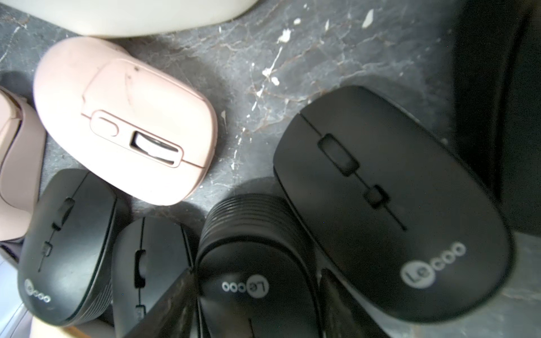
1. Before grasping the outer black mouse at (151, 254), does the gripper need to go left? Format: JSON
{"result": true}
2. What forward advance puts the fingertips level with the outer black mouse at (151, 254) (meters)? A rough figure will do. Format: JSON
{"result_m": 0.01}
